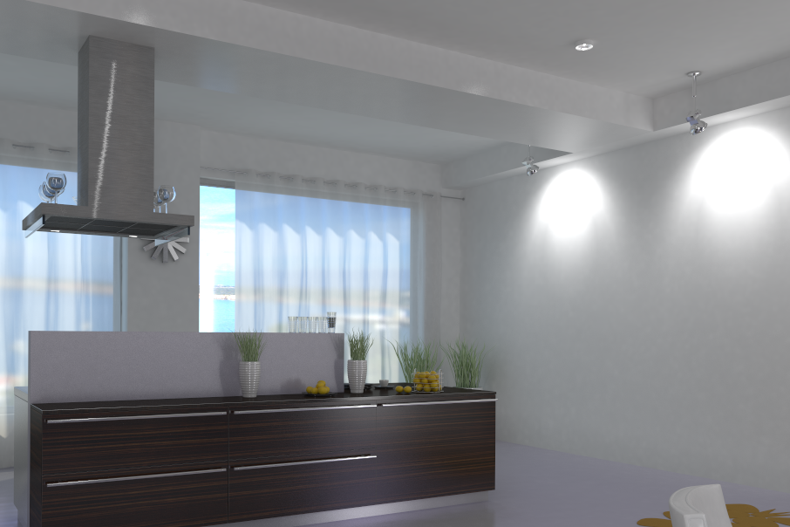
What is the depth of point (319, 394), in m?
5.496
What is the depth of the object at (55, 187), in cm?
501.3
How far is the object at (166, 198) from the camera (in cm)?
542.5
